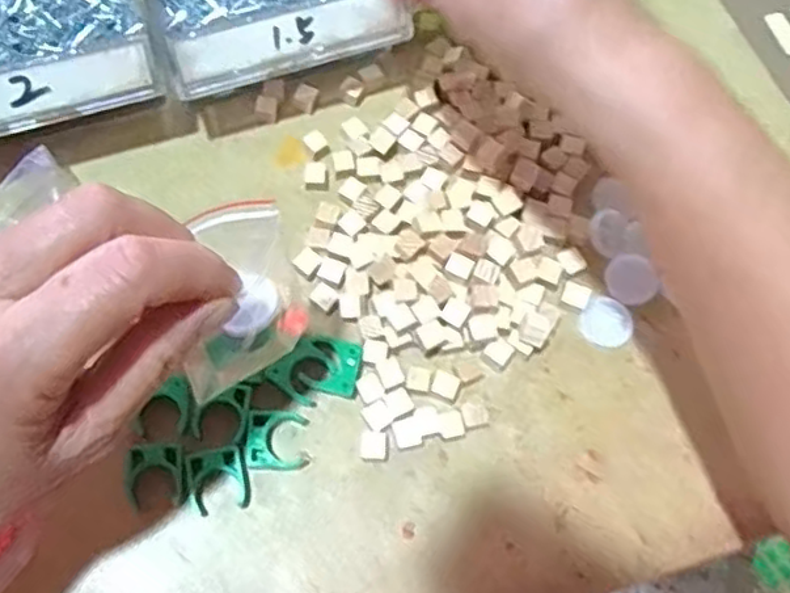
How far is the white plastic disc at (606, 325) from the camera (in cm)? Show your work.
Edges: (577, 323), (633, 323)
Physical size ≈ 2.6 cm
Size in pixels = 633 - 577 = 56 px
Focal length ≈ 780 px
Distance from the camera = focal length * physical size / size in pixels = 780 * 2.6 / 56 = 36.2 cm
